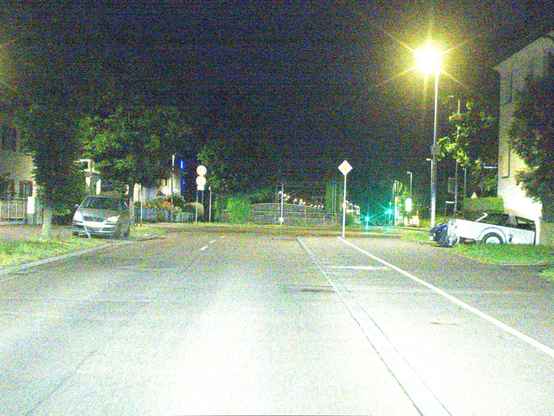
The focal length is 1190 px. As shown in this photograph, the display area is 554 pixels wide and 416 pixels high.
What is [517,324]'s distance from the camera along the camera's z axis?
1451 centimetres

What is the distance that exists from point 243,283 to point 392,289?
8.65 feet

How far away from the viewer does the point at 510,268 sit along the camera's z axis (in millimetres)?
25915

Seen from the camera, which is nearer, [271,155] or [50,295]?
[50,295]

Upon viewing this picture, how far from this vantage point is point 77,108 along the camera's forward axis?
95.7 ft

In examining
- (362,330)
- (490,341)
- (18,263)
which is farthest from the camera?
(18,263)

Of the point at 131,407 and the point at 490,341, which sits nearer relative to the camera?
the point at 131,407

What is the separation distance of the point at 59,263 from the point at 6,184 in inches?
1439

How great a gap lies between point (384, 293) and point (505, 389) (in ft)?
30.9

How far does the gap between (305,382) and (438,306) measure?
23.3 feet

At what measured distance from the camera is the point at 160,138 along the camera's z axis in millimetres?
47398

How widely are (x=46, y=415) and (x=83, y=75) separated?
21003mm

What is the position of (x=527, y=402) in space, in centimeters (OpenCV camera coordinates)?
(186, 144, 885)

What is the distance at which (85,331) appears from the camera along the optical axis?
13069 mm

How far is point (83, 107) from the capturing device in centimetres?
2925

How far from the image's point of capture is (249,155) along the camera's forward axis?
7472 cm

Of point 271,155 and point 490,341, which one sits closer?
point 490,341

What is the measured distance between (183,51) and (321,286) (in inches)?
1519

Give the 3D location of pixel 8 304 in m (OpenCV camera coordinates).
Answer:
(-3.57, 1.27, 15.78)

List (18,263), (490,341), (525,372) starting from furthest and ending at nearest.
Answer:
(18,263) > (490,341) > (525,372)

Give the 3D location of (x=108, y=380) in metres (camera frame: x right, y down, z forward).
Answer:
(-1.40, 1.42, 9.83)

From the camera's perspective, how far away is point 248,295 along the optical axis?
18.2 m

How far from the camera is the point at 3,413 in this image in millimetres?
8326
